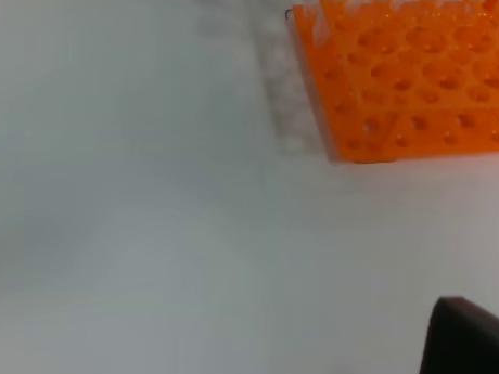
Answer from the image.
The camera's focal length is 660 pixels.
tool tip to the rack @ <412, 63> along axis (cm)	28.4
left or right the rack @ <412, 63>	right
